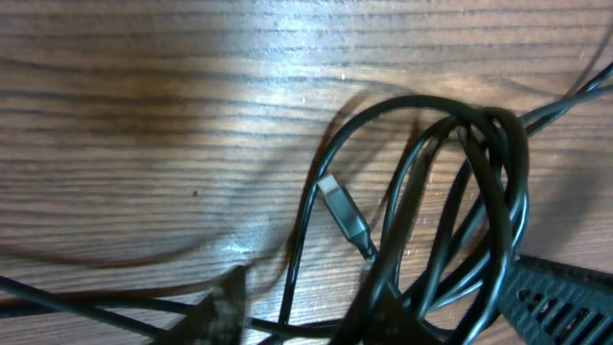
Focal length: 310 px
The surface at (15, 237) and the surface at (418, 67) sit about 0.177 m from each other.
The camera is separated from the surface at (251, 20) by 0.114 m.
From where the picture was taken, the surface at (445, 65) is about 0.143 m away.
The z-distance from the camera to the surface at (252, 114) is 0.126 m.
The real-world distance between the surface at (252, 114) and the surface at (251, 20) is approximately 0.035 m.
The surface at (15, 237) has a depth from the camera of 0.117 m.
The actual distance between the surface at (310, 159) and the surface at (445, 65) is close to 0.076 m.
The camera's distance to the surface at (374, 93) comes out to 0.138 m.
